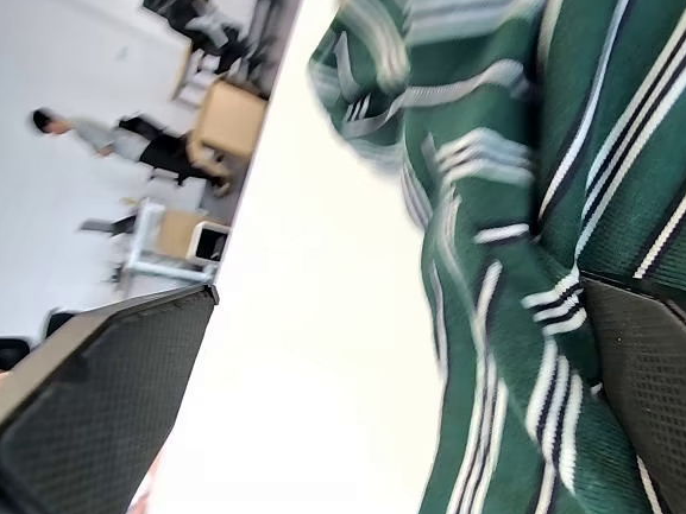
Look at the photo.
Relative to the camera, the spot at (x=685, y=122) sits at a depth of 7.5 cm.
The spot at (x=633, y=65) and the spot at (x=589, y=19) are 1.6 cm apart.
The camera is separated from the spot at (x=576, y=154) by 8.5 cm.
The distance of the spot at (x=533, y=156) from the spot at (x=597, y=259) is about 3.1 cm.
The range from the camera to the spot at (x=533, y=156) is 9.2 cm.
In camera coordinates, the spot at (x=589, y=19) has a depth of 8.5 cm.
